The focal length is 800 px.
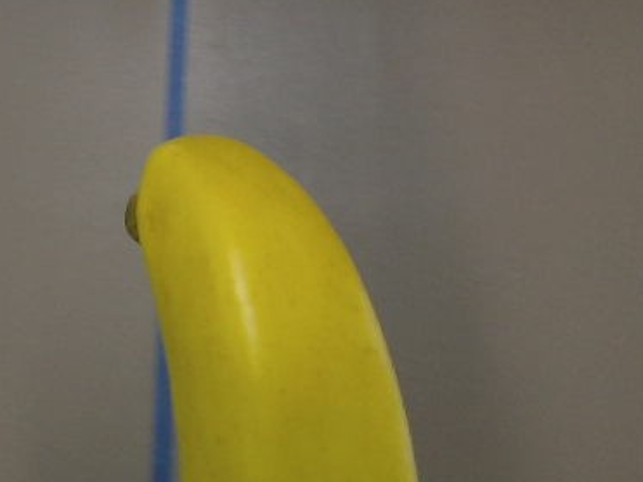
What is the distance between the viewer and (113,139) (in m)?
0.428

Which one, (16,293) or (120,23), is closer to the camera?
(16,293)

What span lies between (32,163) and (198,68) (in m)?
0.108

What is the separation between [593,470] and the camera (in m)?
0.389

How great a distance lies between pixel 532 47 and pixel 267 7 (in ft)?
0.505

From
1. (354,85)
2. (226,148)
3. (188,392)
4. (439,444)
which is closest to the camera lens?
(188,392)

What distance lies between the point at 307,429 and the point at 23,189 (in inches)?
13.58

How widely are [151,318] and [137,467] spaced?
72 mm

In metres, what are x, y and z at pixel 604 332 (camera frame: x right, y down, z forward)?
(0.138, 0.045, 0.413)

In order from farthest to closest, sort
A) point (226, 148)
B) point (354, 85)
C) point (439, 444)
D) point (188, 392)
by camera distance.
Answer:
1. point (354, 85)
2. point (439, 444)
3. point (226, 148)
4. point (188, 392)

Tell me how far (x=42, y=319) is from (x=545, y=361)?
249mm

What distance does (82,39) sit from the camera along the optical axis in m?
0.450

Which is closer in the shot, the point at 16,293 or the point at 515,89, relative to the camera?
the point at 16,293

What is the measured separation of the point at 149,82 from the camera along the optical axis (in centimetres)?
44.3

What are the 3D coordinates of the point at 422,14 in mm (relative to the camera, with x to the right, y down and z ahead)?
(58, -132, 473)

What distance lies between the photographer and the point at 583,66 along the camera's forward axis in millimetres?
469

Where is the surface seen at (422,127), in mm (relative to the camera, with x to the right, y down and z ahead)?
(55, -62, 446)

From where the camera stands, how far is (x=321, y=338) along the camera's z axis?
11.8 centimetres

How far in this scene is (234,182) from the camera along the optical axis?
13.4cm

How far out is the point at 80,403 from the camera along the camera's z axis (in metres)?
0.377

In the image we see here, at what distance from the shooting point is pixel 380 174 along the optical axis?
434mm

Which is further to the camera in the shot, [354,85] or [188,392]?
[354,85]

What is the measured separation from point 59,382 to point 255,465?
29.7 cm
